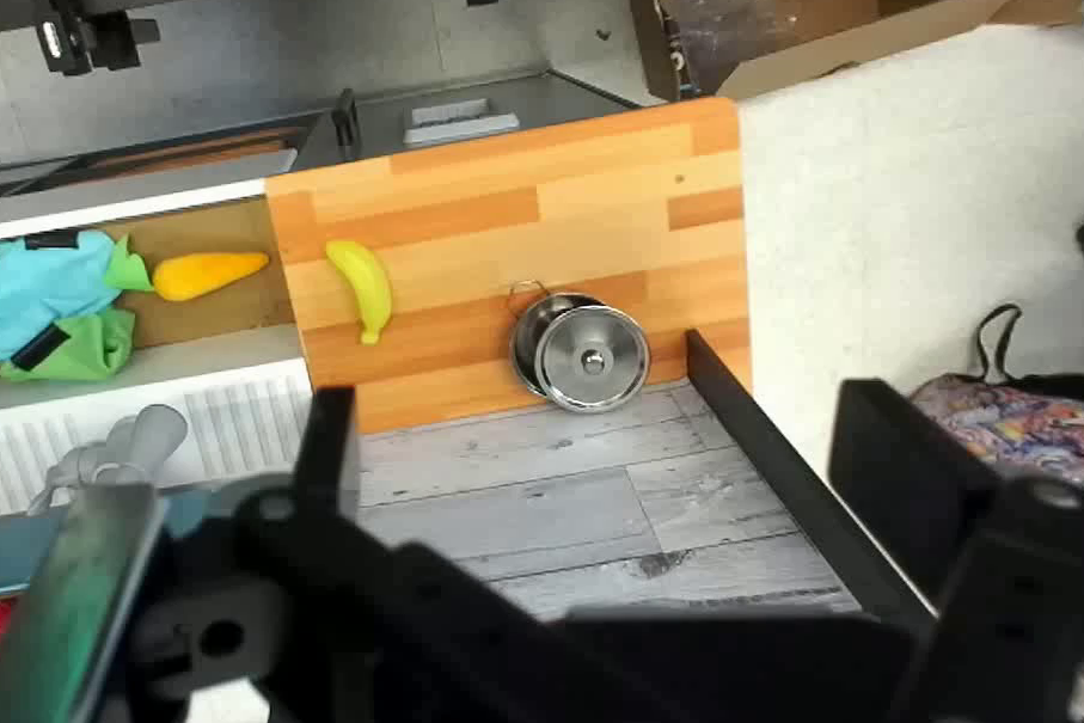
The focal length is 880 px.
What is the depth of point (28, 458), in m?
0.83
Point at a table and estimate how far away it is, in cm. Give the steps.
Pixel: (451, 228)
Edge pixels: (287, 294), (745, 243)
Span in pixels = √((745 − 287)² + (294 − 243)²) = 461 px
Actual span ≈ 39.7 cm
Distance from the camera = focal length × actual span ÷ span in pixels = 880 × 39.7 ÷ 461 = 75.8 cm
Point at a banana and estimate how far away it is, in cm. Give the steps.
Pixel: (362, 288)
Edge pixels: (346, 242), (383, 331)
Span in pixels = √((383 − 346)² + (331 − 242)²) = 96 px
Actual span ≈ 8.2 cm
Distance from the camera = focal length × actual span ÷ span in pixels = 880 × 8.2 ÷ 96 = 75.2 cm
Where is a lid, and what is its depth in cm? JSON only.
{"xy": [593, 357], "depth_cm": 73.9}
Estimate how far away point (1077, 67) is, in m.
1.27
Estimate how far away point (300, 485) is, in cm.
12.0
